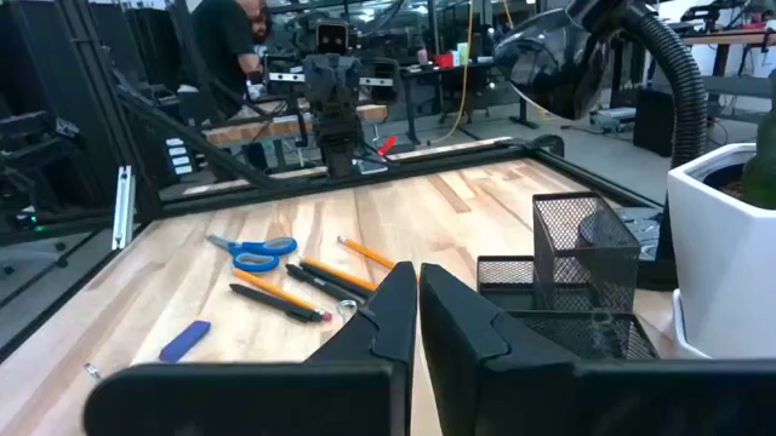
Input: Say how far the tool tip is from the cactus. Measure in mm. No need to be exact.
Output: 255 millimetres
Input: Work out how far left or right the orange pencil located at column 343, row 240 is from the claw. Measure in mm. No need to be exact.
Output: 68 millimetres to the left
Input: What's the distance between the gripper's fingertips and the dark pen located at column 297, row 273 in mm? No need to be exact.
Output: 377 millimetres
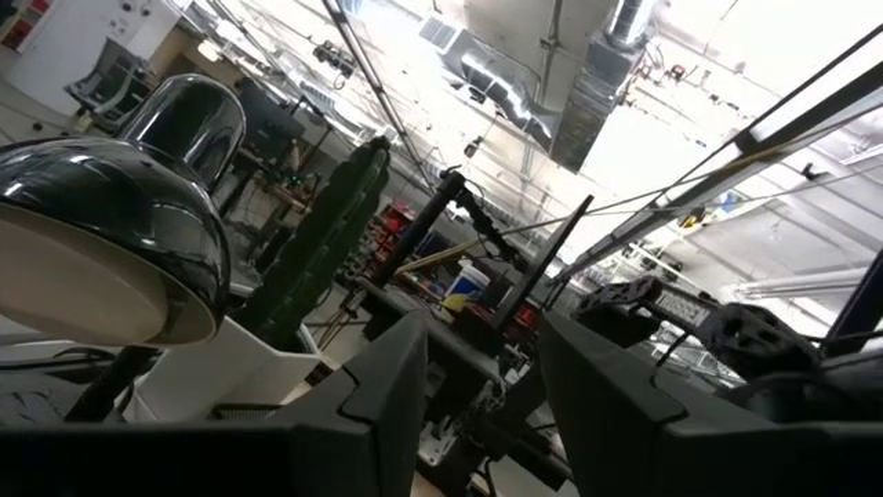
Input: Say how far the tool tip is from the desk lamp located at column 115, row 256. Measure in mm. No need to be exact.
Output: 163 millimetres
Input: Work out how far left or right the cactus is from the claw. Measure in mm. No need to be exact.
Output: 157 millimetres to the left
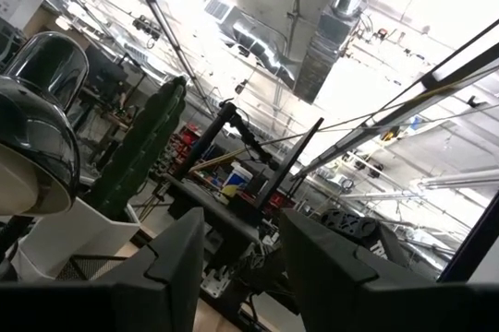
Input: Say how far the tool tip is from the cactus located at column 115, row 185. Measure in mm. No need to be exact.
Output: 370 millimetres
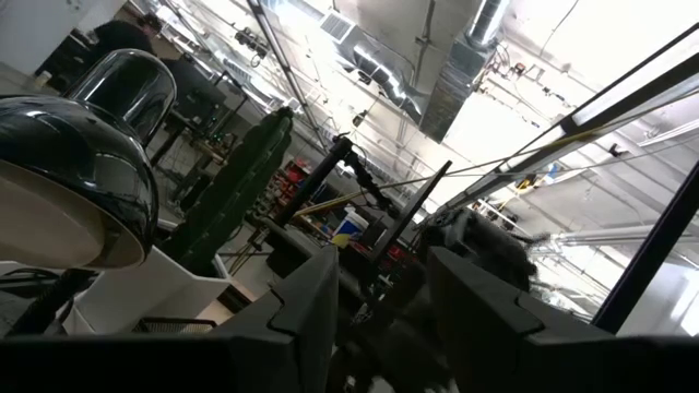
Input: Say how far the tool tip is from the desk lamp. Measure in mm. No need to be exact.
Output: 163 millimetres
